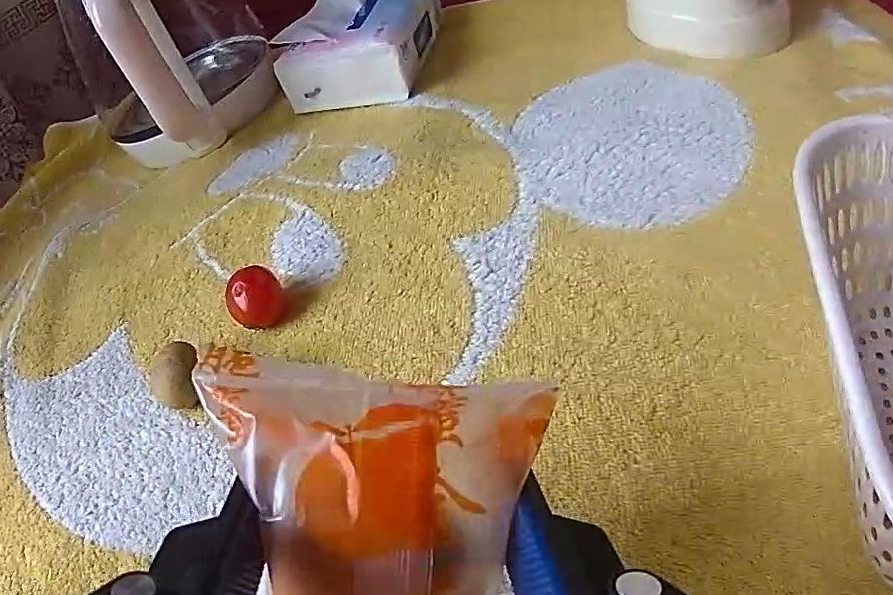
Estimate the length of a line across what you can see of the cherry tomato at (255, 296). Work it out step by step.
Actual size: about 2.8 cm
Opposite edges: (255, 265), (255, 327)
Apparent size = 327 - 265 = 62 px
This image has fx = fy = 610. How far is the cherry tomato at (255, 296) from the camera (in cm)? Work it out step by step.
Depth = focal length * actual size / apparent size = 610 * 2.8 / 62 = 27.5 cm
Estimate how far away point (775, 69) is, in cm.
29.8
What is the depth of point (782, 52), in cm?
31.3
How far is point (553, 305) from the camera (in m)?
0.24
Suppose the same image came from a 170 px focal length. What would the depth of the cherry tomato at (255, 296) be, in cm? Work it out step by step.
Depth = focal length * actual size / apparent size = 170 * 2.8 / 62 = 7.7 cm
